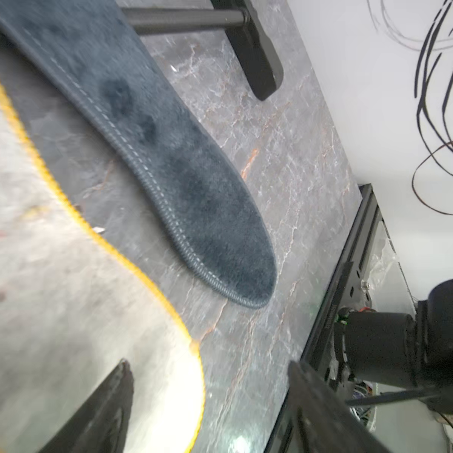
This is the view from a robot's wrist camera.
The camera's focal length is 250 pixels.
Align with the pegged grey insole seen at [77, 38]: left or right?
Left.

What's the camera depth reading for the pegged grey insole seen at [77, 38]?
4.5 inches.

Along the gripper frame's vertical axis, how far is the pegged grey insole seen at [77, 38] from where the gripper points?
Up: 4.3 inches.

